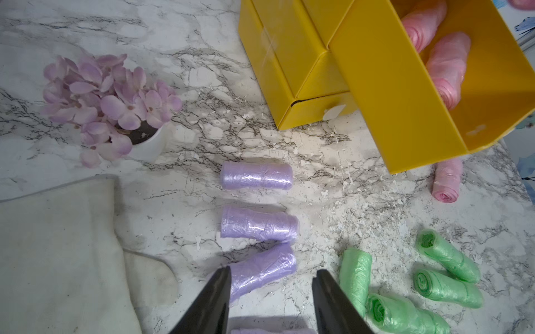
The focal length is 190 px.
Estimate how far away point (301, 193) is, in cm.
29.9
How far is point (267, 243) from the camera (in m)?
0.261
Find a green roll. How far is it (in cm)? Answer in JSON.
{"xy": [433, 246], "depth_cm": 30.8}
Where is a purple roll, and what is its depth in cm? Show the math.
Location: (240, 174)
Endpoints: (220, 175), (292, 176)
Span in pixels = √((292 − 220)² + (176 − 175)²) = 72 px
Physical span ≈ 10.0 cm
Distance = focal length × physical span / span in pixels = 190 × 10.0 / 72 = 26.4 cm
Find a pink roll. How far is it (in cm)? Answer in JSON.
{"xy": [448, 172], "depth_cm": 37.0}
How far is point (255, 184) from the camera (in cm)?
25.9
